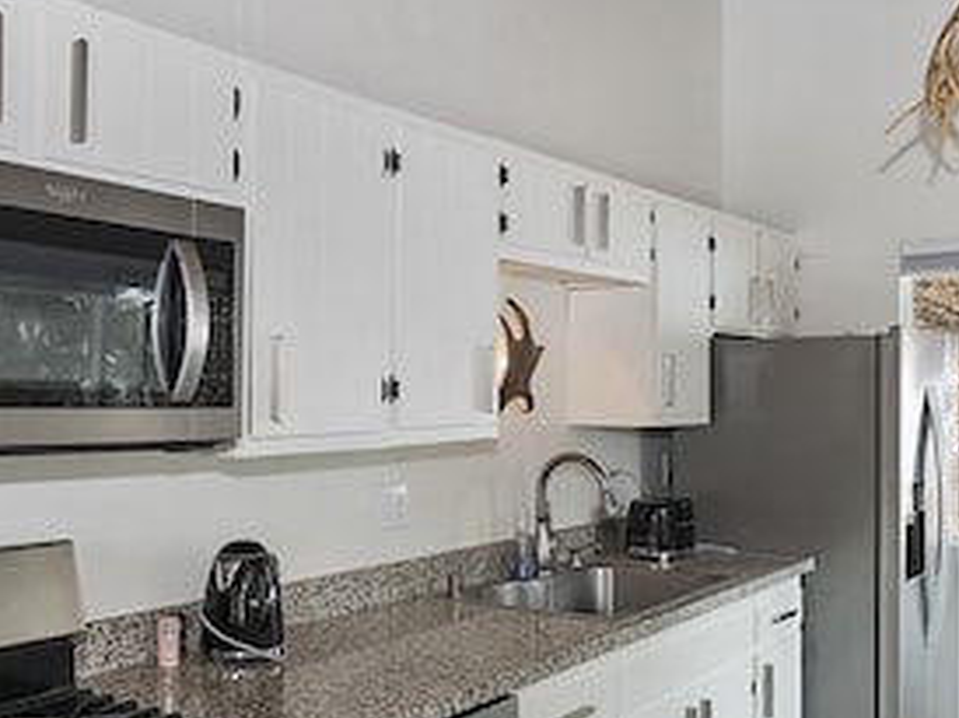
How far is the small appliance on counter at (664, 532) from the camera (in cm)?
385.7
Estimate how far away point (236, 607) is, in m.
2.42
